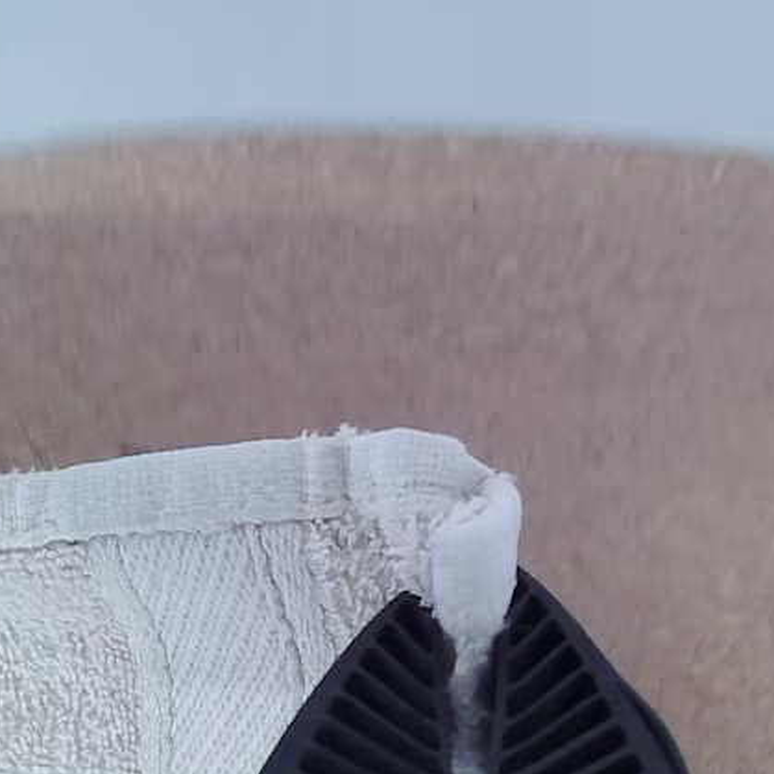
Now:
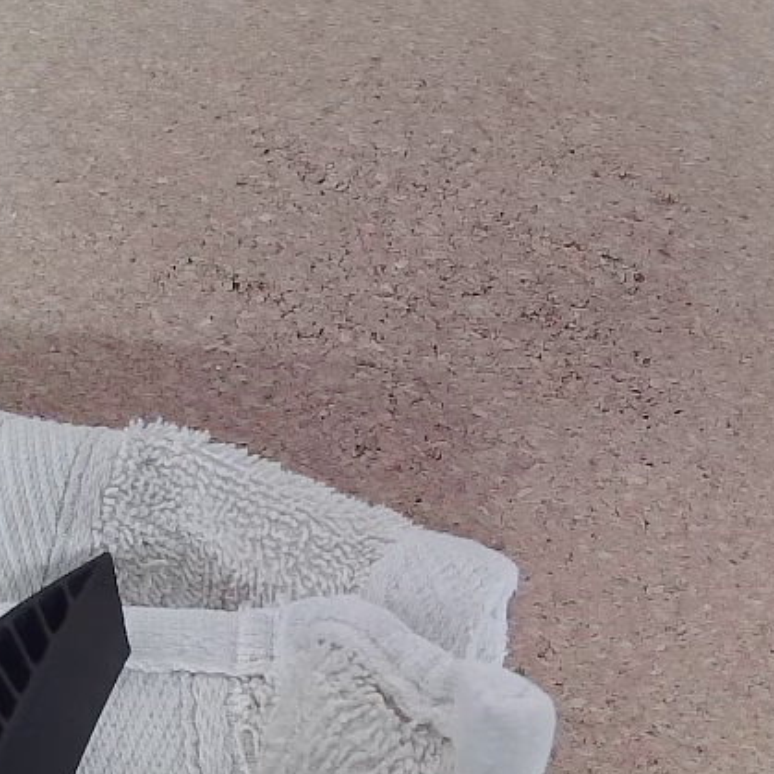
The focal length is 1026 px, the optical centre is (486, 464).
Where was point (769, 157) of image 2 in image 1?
out of view
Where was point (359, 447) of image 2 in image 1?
out of view
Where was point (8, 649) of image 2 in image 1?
on the gripper
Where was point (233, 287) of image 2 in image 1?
out of view
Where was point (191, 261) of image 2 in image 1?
out of view
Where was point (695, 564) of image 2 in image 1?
out of view
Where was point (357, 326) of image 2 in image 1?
out of view
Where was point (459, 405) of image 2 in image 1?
out of view
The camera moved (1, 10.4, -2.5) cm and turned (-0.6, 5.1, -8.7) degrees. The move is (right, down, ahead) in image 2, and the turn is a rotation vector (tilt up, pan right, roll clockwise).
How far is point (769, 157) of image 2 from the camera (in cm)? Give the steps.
In image 1: out of view, so can't triangulate
Depth by eye ≈ 18.3 cm
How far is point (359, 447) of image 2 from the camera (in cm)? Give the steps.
In image 1: out of view, so can't triangulate
Depth by eye ≈ 16.3 cm
